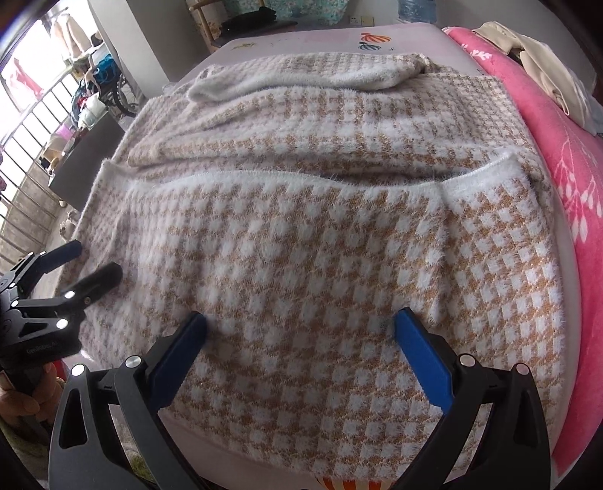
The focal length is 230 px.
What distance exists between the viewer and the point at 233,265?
0.111 meters

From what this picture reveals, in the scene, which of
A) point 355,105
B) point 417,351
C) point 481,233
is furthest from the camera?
point 355,105

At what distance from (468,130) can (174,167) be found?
0.243 metres

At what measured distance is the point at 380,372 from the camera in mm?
94

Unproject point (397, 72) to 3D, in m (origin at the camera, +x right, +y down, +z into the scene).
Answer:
(0.082, -0.147, 0.138)

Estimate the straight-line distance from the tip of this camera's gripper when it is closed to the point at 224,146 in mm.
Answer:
119

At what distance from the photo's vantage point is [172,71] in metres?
0.993

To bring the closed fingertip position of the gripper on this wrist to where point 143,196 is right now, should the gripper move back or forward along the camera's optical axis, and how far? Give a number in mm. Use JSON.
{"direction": "forward", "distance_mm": 26}

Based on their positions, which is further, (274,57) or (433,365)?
(274,57)

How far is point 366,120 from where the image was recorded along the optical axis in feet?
0.441

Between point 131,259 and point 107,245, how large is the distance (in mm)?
49

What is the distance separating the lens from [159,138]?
0.582 ft

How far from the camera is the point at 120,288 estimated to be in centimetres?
13.5

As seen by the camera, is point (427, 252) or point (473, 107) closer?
point (427, 252)

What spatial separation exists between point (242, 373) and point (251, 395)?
0.47 inches

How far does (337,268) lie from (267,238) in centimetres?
3.7

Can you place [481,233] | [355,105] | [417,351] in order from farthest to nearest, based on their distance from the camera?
[355,105], [481,233], [417,351]

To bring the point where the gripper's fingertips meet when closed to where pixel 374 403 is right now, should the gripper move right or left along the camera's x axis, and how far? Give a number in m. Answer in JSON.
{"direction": "right", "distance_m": 0.034}

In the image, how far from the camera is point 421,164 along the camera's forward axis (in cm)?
11.3

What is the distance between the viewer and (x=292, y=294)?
105 mm

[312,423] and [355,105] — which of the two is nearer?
[312,423]

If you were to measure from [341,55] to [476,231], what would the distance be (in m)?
0.226

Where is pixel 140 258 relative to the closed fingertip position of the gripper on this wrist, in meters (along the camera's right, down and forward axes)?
(-0.114, -0.030, 0.008)

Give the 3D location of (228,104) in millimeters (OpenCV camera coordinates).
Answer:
(-61, -126, 167)

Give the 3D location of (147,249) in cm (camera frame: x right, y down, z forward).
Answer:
(-10.4, 0.0, 13.5)

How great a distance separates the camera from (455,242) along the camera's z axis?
0.108m

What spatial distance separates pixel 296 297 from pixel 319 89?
0.492 feet
